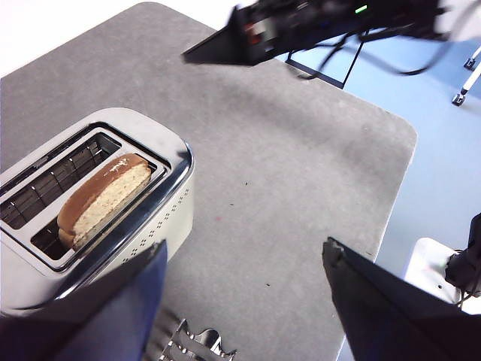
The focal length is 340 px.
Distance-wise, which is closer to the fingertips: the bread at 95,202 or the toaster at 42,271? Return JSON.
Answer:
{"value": "bread"}
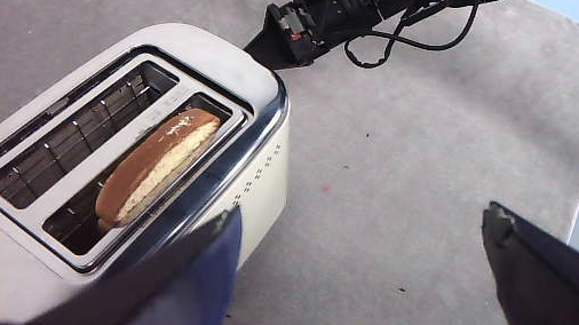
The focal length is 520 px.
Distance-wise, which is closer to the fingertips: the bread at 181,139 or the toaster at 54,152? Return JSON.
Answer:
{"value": "bread"}
